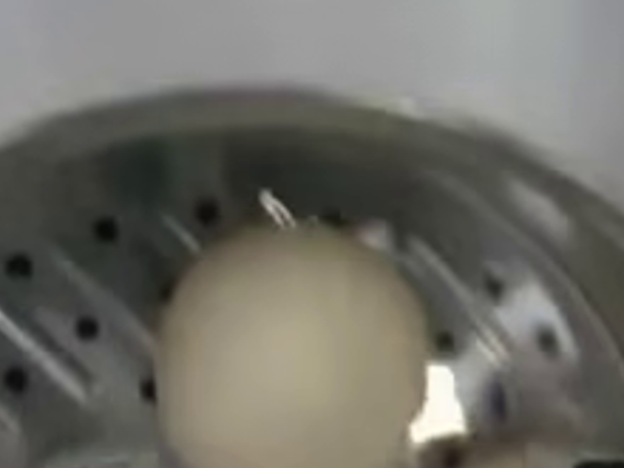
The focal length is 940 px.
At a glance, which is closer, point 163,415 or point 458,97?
point 163,415

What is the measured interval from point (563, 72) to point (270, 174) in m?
0.23

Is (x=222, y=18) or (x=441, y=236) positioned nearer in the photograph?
(x=441, y=236)

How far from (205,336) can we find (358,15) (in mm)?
228

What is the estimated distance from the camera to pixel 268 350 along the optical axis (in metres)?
0.23

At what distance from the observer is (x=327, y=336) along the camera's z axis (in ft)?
0.74

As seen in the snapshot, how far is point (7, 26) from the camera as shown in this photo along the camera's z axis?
0.38m

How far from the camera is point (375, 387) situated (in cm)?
23.0

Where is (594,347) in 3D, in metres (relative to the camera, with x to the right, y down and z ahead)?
(0.085, 0.034, 0.283)

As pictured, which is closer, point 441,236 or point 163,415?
point 163,415

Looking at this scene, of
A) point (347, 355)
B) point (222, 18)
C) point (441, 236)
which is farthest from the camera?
point (222, 18)

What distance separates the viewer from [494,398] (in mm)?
282

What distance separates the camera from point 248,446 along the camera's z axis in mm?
228

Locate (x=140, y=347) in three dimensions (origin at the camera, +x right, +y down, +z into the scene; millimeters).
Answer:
(-48, 32, 260)

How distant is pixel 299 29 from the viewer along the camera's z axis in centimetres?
41.3

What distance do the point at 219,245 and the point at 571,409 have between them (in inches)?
4.76

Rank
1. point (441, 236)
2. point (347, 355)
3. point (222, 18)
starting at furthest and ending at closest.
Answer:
point (222, 18)
point (441, 236)
point (347, 355)

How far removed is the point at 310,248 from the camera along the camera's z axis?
240 mm

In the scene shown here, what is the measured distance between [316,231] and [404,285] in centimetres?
2.7

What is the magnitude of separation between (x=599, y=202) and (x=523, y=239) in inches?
3.06

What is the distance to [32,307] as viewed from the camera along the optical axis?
252 mm

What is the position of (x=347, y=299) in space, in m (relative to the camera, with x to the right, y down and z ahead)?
(0.009, 0.016, 0.231)

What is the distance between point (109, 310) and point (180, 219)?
0.03 metres
